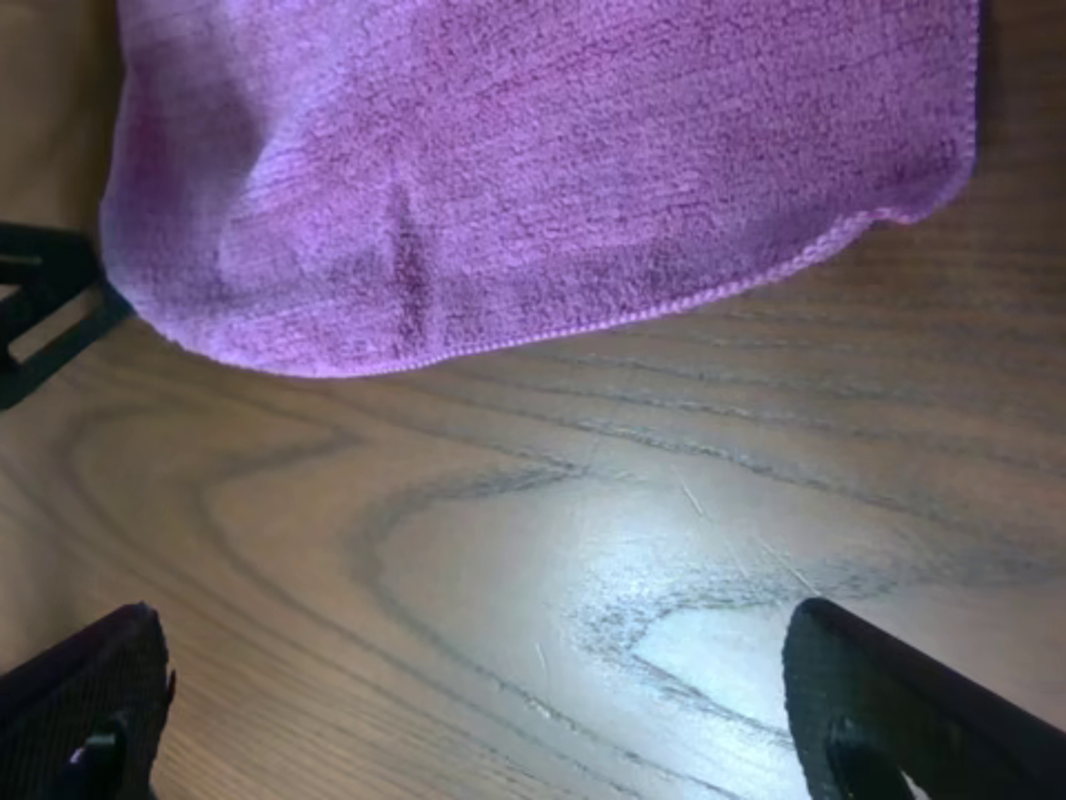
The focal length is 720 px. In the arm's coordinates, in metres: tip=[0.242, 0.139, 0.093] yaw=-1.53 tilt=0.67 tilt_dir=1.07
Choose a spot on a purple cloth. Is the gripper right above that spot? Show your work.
Purple cloth: at (434, 178)
Going straight down, the gripper lands at: (703, 499)
Offset right in the picture ~ -0.082 m
Offset up in the picture ~ 0.086 m
Picture right, in the arm's axes = (cos(yaw), sin(yaw)) = (cos(-1.53), sin(-1.53)) = (0.041, -0.999)
Picture up, in the arm's axes = (-sin(yaw), cos(yaw)) = (0.999, 0.041)
Move = offset right * picture right + offset up * picture up = -0.082 * (0.041, -0.999) + 0.086 * (0.999, 0.041) = (0.083, 0.085) m
Target = tip + move = (0.242, 0.139) + (0.083, 0.085) = (0.325, 0.224) m
Length of the move = sqrt(0.083**2 + 0.085**2) = 0.119 m
Lined up (within 0.02 m)? 0.119 >= 0.02, so no
